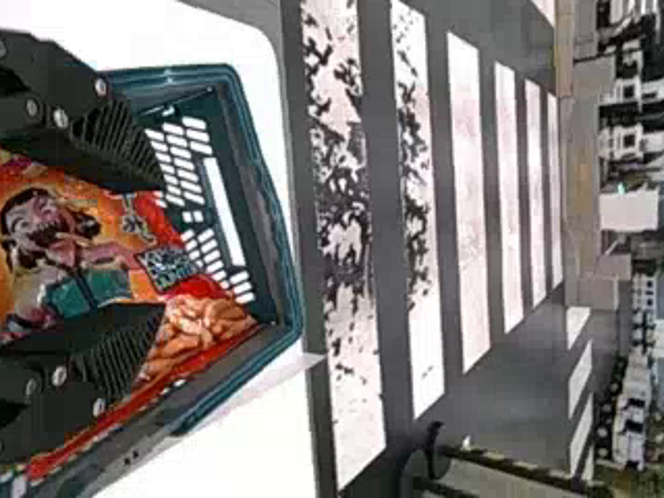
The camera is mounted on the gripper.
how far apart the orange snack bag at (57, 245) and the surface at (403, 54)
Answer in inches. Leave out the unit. 95.8
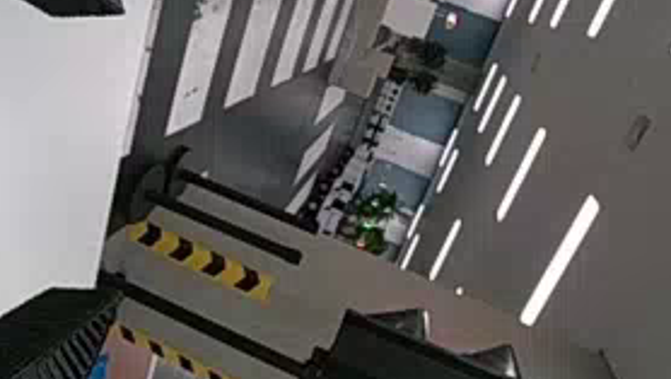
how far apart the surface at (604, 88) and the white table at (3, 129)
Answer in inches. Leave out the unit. 208.4
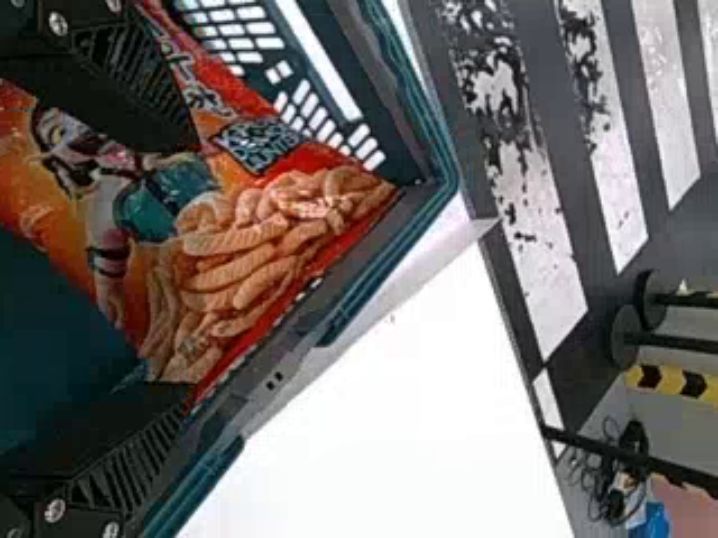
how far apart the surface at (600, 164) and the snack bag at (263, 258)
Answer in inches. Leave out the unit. 92.3
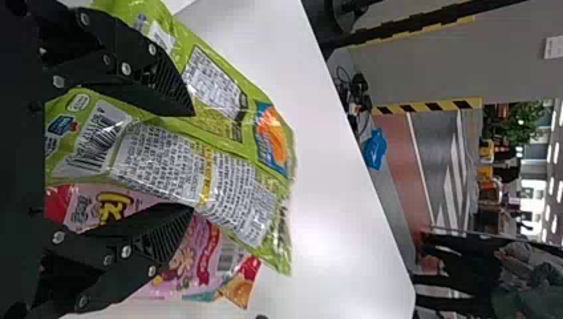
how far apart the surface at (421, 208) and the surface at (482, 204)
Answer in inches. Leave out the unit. 283.7
